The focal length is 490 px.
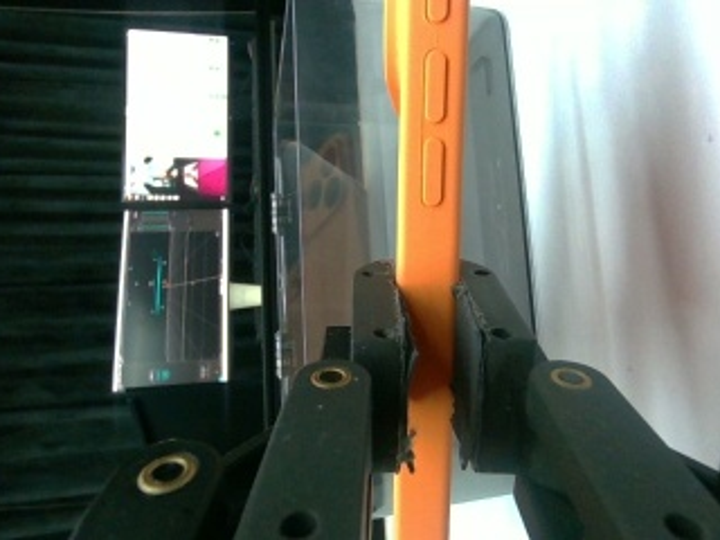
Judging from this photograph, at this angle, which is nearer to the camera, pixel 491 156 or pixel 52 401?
pixel 491 156

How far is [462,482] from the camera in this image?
18.5 centimetres

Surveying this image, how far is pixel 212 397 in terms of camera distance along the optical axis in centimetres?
150.9

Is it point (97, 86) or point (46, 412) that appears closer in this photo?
point (46, 412)

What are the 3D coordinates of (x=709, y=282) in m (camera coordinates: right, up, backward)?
(0.093, -0.003, -0.126)

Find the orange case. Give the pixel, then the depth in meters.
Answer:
(424,169), 0.090 meters

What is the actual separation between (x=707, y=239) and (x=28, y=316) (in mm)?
2133

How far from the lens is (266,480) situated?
2.09 inches

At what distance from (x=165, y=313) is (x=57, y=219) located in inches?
26.99

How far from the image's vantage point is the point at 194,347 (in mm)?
1571

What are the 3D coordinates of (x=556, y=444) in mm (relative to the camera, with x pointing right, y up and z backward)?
(25, -22, -60)

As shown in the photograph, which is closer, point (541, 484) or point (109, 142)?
point (541, 484)

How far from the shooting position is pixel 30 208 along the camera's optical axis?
1.869 meters

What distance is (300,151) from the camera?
0.620 ft

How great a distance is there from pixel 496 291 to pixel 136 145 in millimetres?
1810

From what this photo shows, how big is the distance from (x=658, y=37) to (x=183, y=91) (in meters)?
1.823

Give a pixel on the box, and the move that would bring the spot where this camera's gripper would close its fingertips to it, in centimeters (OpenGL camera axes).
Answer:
(329, 203), offset (-2.6, 3.2, -7.6)

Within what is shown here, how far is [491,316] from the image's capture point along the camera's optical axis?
83mm

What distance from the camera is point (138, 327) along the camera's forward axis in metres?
1.566
